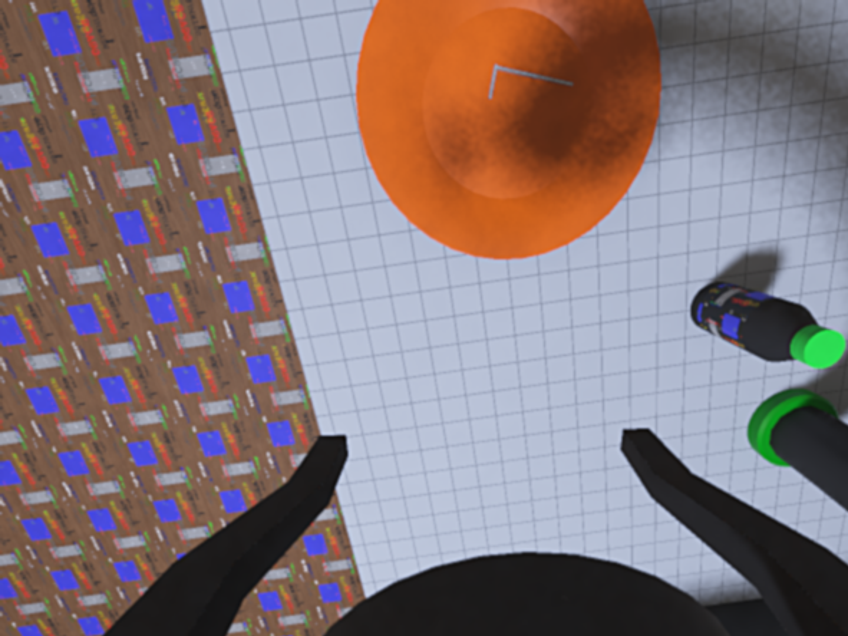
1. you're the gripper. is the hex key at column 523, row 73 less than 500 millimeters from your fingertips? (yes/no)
yes
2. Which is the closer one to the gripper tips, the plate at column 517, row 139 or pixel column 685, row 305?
the plate at column 517, row 139
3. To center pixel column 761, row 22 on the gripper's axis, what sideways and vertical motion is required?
right by 249 millimeters; up by 221 millimeters
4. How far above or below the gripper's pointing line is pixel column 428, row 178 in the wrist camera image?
up by 97 millimeters
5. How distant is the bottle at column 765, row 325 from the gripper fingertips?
305 millimeters
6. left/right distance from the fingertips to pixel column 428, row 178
left by 34 millimeters
